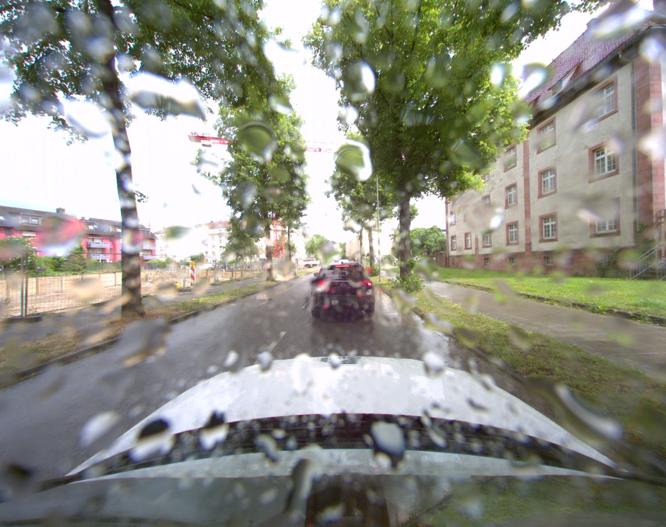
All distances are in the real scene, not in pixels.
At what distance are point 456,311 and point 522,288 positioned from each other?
4553mm

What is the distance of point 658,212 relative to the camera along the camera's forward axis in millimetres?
12136

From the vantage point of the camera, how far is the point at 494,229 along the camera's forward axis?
24525 millimetres

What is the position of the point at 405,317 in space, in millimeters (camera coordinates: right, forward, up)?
(3069, 11260, -2465)

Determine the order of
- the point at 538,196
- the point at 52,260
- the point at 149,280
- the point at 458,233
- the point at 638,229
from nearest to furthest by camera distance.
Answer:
1. the point at 638,229
2. the point at 538,196
3. the point at 458,233
4. the point at 52,260
5. the point at 149,280

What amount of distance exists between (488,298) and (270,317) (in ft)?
24.8

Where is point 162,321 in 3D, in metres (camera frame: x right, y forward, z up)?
(-4.76, 6.77, -1.59)

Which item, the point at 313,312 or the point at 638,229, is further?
the point at 638,229

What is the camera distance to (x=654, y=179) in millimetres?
12097

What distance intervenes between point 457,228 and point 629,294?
26.4m

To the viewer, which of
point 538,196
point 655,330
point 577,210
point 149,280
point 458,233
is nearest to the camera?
point 655,330

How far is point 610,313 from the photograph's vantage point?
5834 mm

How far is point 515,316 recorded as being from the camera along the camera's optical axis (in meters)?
6.00

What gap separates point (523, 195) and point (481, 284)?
13960 millimetres

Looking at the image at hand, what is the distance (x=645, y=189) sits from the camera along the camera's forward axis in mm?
12343

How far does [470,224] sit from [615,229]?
1527cm

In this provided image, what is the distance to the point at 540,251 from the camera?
744 inches

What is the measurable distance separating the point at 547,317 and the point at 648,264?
12437mm

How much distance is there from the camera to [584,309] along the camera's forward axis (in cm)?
640

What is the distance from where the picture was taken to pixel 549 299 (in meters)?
7.56

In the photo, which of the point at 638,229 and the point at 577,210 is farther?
the point at 577,210

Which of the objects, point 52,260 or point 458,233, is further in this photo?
point 52,260

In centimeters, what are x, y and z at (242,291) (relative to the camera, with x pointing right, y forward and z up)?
(-513, 1345, -156)
